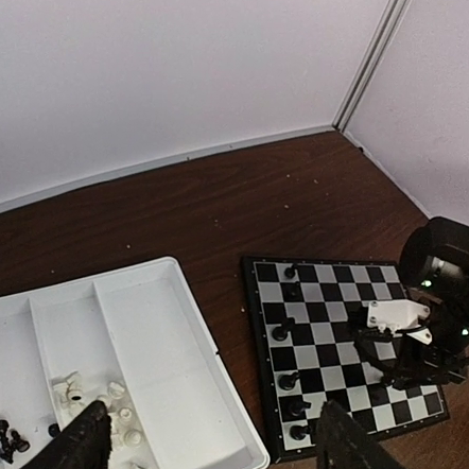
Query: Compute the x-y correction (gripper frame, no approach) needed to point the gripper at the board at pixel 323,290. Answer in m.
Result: 0.156 m right; 0.186 m down
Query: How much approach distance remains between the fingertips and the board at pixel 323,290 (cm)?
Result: around 35.4 cm
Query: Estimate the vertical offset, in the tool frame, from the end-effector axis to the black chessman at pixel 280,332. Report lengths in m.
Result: 0.195 m down
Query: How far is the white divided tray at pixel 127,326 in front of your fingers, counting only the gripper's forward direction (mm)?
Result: around 268 mm
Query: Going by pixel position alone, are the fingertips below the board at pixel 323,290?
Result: yes
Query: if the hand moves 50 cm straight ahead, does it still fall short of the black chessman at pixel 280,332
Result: no
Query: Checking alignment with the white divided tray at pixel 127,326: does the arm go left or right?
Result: left
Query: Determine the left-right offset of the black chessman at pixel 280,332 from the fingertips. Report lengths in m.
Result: 0.082 m right
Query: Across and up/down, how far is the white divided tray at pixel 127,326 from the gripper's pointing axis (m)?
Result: 0.104 m left; 0.182 m down
